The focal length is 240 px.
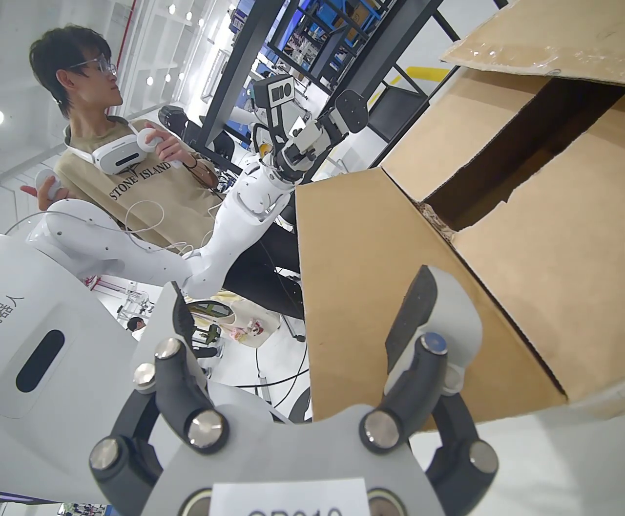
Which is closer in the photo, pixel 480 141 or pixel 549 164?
pixel 549 164

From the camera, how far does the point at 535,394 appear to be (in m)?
0.106

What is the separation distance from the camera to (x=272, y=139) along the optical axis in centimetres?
41.9

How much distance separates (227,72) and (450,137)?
0.612 metres

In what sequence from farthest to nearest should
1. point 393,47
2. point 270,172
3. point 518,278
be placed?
point 393,47
point 270,172
point 518,278

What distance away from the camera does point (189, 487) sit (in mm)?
46

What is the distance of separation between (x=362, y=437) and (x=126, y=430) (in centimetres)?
6.7

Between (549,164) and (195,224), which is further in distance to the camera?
(195,224)

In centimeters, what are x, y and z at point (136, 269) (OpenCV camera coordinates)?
(-35.1, 4.2, 48.6)

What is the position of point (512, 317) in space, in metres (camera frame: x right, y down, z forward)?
(0.120, 0.039, 0.128)

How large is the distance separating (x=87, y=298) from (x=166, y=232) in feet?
1.442

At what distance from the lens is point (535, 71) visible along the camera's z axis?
15.9 centimetres

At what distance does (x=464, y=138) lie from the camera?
218 mm

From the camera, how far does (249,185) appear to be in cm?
49.4

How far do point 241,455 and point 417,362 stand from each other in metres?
0.053

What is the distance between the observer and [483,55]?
219 mm

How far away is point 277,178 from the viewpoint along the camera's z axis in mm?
450

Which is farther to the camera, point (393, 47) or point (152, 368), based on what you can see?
point (393, 47)

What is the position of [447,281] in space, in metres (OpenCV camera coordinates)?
(0.053, 0.012, 0.086)

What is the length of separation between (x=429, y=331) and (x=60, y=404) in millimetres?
349

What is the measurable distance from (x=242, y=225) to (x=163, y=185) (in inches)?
14.83

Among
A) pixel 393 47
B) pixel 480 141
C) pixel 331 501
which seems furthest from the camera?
pixel 393 47

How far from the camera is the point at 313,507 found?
1.68 inches
